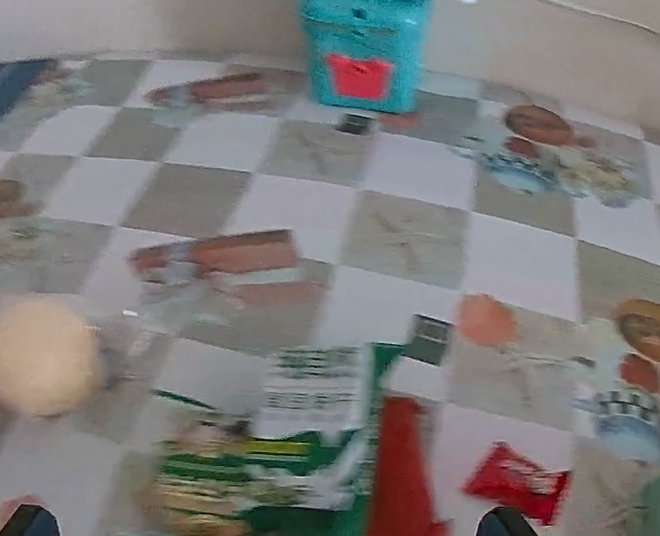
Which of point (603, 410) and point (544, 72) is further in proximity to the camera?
point (544, 72)

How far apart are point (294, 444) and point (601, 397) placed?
160 millimetres

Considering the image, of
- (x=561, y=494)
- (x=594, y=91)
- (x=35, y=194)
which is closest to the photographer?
(x=561, y=494)

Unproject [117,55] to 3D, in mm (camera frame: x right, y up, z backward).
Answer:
(-187, 205, -444)

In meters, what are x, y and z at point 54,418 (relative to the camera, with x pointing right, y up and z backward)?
(-0.134, -0.070, -0.229)

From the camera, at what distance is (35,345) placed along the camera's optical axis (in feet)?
0.698

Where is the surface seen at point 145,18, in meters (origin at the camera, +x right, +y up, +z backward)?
(-0.154, 0.228, -0.422)

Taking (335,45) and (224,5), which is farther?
(224,5)

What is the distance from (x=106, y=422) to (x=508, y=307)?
0.209 metres

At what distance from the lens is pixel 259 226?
303 millimetres

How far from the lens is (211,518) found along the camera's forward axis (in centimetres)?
18.3

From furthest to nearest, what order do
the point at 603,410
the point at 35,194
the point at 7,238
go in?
the point at 35,194 > the point at 7,238 > the point at 603,410

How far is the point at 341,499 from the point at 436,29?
0.349 metres

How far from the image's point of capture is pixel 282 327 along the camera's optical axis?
0.261 meters

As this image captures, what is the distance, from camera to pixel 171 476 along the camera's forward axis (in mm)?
193

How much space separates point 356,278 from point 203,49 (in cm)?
28.2

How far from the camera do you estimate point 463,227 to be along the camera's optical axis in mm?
303

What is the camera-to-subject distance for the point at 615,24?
1.084 ft

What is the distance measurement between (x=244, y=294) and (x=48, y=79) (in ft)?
1.073

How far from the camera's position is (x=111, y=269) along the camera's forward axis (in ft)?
0.940

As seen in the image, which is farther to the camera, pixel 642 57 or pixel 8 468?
pixel 642 57

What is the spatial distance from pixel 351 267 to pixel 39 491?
19.3 centimetres

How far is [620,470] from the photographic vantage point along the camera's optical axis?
0.213m
